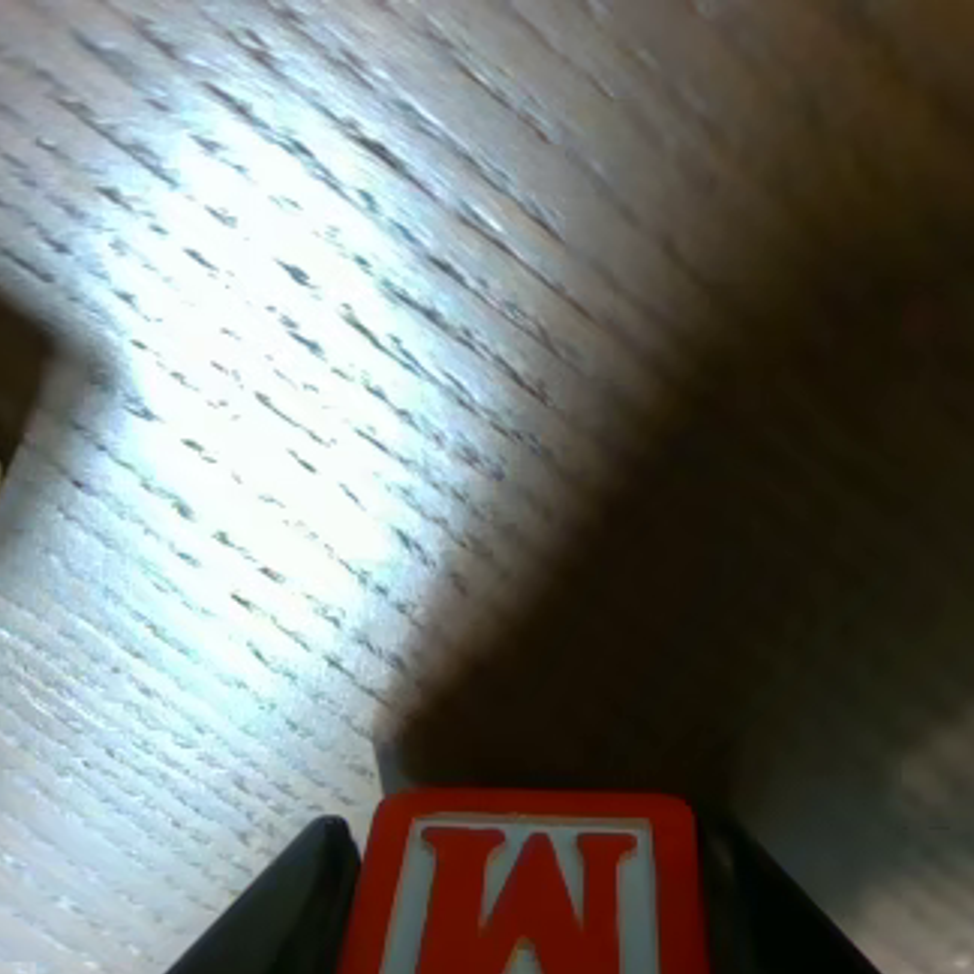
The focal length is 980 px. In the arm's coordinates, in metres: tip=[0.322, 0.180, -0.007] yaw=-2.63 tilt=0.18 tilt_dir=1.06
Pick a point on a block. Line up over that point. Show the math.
Block: at (527, 951)
Spot straight below the gripper: (517, 836)
Gap right in the image ≈ 0.004 m
Gap up in the image ≈ 0.011 m, after correcting for the viewing angle (in raw pixels, the point is below the landing spot)
Image right, in the arm's axes = (cos(yaw), sin(yaw)) = (cos(-2.63), sin(-2.63)) = (-0.872, -0.490)
Image up, in the arm's axes = (-sin(yaw), cos(yaw)) = (0.490, -0.872)
Move = gap right × image right + gap up × image up = 0.004 × (-0.872, -0.490) + 0.011 × (0.490, -0.872) = (0.002, -0.012) m
New position = tip + move = (0.322, 0.180) + (0.002, -0.012) = (0.324, 0.168) m
Length of the move = √(0.002² + (-0.012)²) = 0.012 m
Lined up before the move (within 0.02 m)? 0.012 < 0.02, so yes
